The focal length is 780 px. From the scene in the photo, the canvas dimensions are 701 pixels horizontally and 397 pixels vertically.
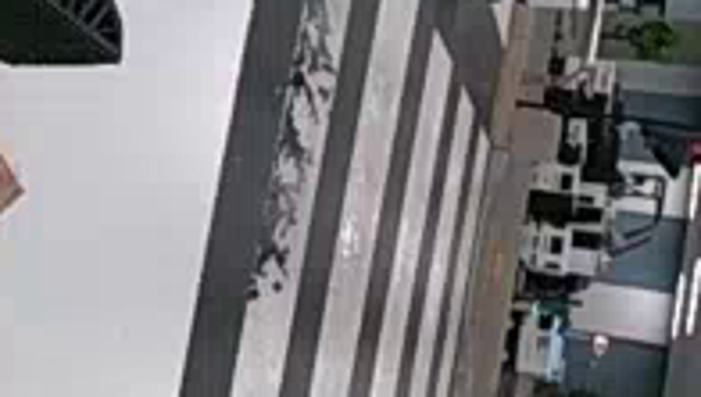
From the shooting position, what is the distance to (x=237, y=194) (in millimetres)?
2347

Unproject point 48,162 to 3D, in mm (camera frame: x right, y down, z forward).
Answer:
(-175, -20, 471)

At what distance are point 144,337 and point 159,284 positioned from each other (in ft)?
0.14

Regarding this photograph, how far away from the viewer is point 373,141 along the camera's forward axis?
3.50 m

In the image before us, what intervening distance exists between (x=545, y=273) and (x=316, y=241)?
7.60 metres

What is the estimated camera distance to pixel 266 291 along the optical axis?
8.626 ft

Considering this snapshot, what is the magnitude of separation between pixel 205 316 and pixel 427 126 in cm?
241.5

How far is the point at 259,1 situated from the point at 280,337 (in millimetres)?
1161

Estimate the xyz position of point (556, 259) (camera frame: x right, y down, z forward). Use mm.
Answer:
(2473, 735, 9131)

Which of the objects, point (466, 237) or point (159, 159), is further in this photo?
point (466, 237)

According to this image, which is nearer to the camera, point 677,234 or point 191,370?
point 191,370

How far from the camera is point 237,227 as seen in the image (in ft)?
7.78

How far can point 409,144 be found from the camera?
13.301 feet

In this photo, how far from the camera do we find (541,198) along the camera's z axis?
9122 mm

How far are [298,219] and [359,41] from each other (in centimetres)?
82.3

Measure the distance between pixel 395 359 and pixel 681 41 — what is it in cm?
1250.5

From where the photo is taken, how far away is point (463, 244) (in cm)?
594.5

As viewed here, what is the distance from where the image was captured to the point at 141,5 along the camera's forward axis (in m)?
0.54

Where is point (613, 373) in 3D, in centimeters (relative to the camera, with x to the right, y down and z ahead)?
(489.0, 325.9, 1387.7)

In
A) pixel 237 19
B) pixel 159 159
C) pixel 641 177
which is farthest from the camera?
pixel 641 177

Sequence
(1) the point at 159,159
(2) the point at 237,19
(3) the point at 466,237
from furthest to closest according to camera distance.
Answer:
(3) the point at 466,237 > (2) the point at 237,19 > (1) the point at 159,159

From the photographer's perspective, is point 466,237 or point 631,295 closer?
point 466,237

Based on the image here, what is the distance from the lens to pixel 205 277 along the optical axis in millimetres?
2227
